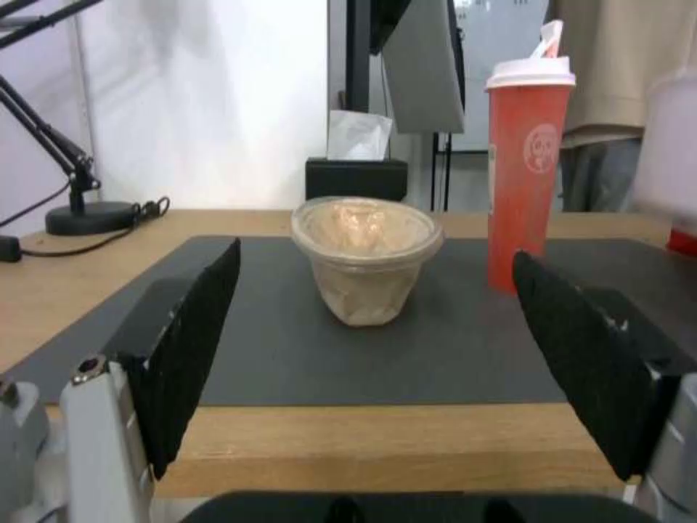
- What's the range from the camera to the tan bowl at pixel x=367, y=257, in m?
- Maybe 0.268 m.
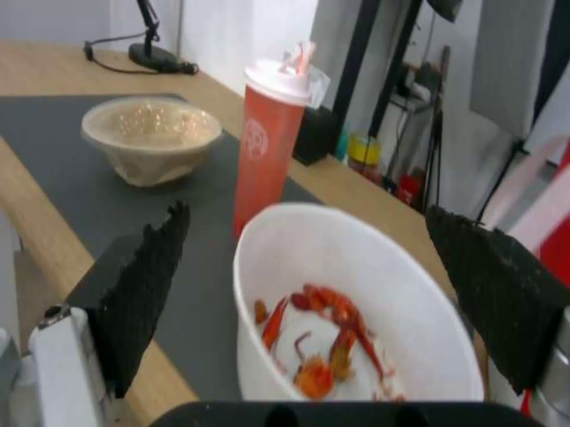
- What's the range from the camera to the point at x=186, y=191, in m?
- Maybe 0.471 m.
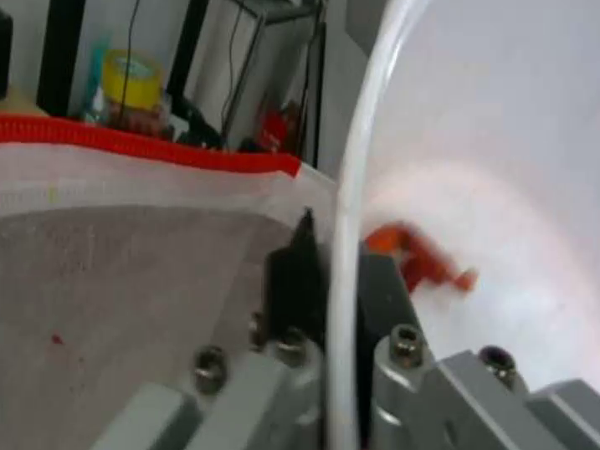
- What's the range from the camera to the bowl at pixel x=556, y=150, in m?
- Maybe 0.200 m.
